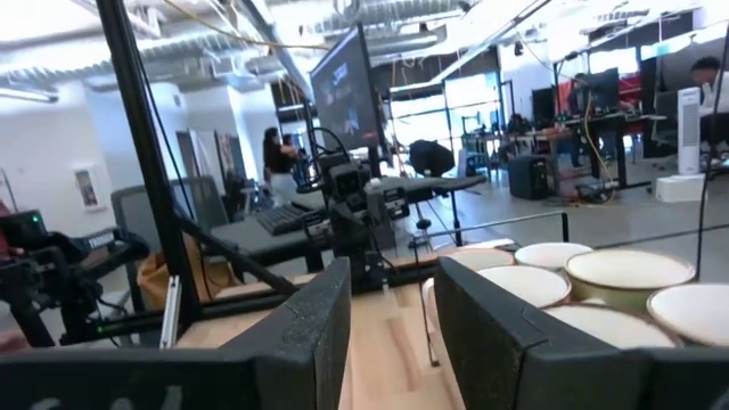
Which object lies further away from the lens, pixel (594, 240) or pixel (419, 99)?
pixel (419, 99)
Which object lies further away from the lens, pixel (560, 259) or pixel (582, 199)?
pixel (582, 199)
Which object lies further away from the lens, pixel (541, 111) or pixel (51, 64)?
pixel (541, 111)
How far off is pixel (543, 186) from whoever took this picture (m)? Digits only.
4.62
